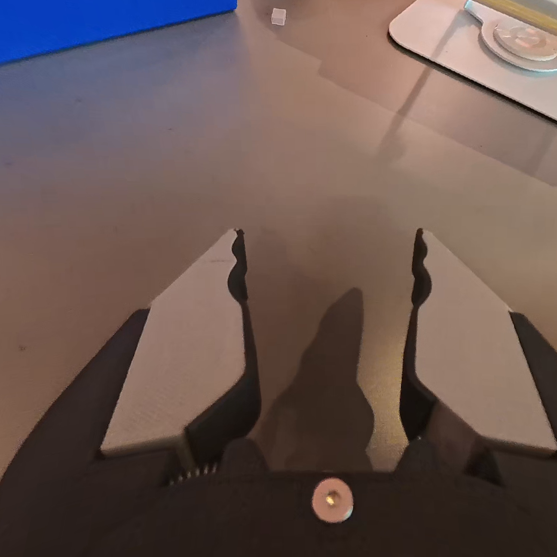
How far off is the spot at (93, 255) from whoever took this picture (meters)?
I'd estimate 0.195 meters.
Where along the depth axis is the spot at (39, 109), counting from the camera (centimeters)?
Somewhere near 24.3 centimeters.
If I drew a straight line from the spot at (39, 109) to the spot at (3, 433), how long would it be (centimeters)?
It comes to 19.3 centimeters.
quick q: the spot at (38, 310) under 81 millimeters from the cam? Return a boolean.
false
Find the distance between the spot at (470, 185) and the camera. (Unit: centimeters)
It's 21.6 centimeters away.
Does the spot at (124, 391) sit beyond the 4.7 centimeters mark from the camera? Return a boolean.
true
